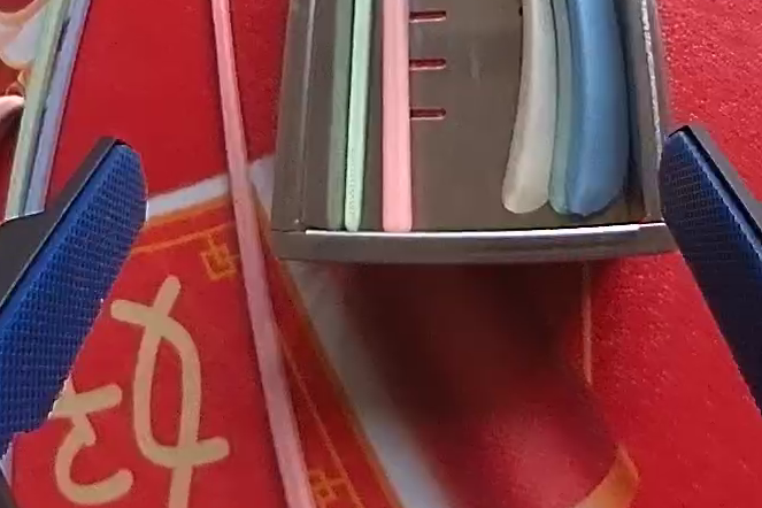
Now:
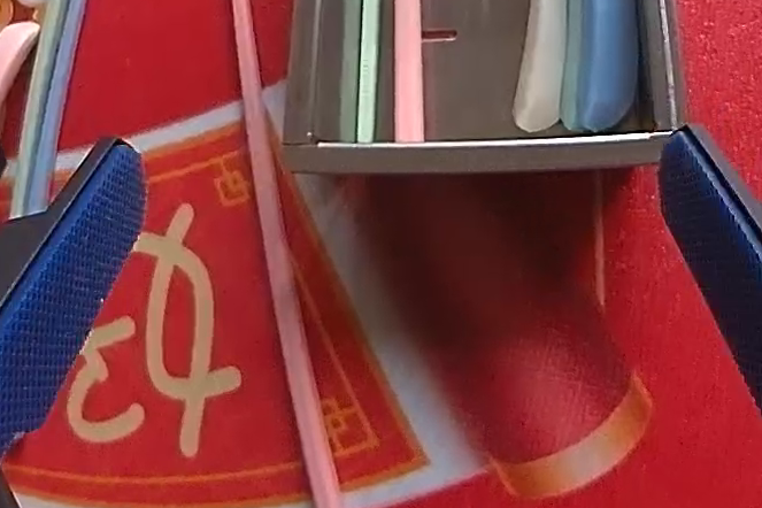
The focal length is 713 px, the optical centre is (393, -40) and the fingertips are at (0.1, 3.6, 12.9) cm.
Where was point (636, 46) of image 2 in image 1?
[626, 130]
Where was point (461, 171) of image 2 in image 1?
[448, 261]
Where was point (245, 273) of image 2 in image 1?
[232, 346]
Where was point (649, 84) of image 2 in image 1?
[639, 167]
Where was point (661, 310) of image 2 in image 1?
[649, 386]
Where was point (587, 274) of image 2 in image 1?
[576, 353]
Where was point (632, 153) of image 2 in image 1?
[620, 245]
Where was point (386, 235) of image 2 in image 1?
[374, 313]
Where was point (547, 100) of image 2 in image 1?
[536, 182]
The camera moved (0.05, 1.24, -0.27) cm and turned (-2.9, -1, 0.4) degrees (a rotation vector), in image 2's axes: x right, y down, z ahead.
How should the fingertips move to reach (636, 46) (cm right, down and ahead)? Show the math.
Match in image 1: (626, 130)
Lens distortion: too large to triangulate
Depth ≈ 17.6 cm
Right of the camera ≈ 6.3 cm
Down from the camera ≈ 2.2 cm
Offset = (right, down, depth) − fingertips = (6.3, 2.2, 17.6) − (0.1, 3.6, 12.9) = (6.2, -1.4, 4.7) cm
Between the fingers? no
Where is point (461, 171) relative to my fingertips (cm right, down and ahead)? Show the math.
Match in image 1: (448, 261)
Lens distortion: too large to triangulate
Depth ≈ 15.8 cm
Right of the camera ≈ 1.6 cm
Down from the camera ≈ 4.8 cm
Offset = (right, down, depth) − fingertips = (1.6, 4.8, 15.8) − (0.1, 3.6, 12.9) = (1.5, 1.2, 2.9) cm
Between the fingers? no
